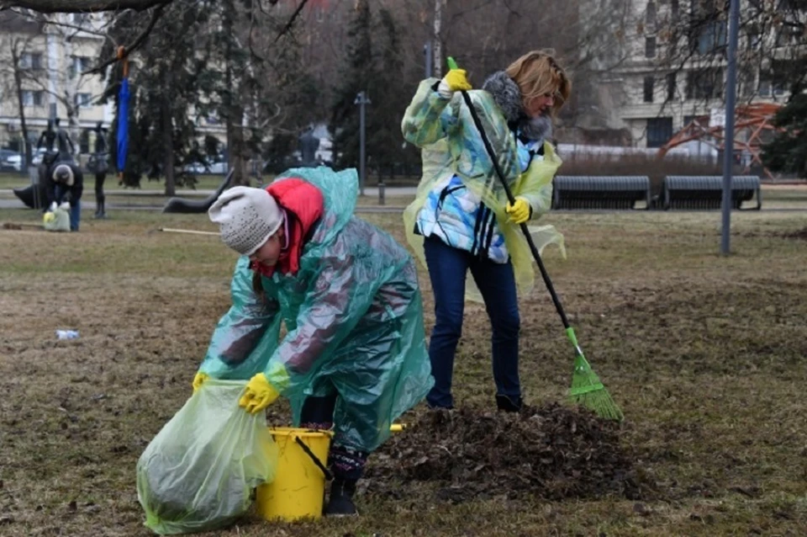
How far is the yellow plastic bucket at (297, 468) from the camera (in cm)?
400.8
